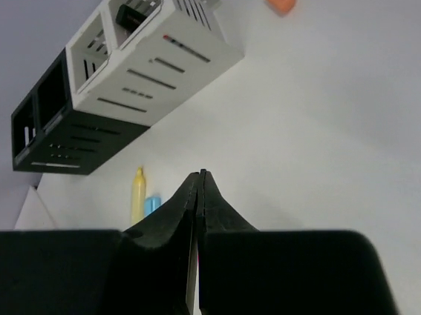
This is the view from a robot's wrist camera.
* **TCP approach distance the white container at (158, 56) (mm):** 199
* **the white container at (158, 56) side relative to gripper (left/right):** left
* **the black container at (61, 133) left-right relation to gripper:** left
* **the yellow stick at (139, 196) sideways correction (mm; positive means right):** -102
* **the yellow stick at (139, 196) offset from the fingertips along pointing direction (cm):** 13.6
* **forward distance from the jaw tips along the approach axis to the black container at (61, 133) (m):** 0.185
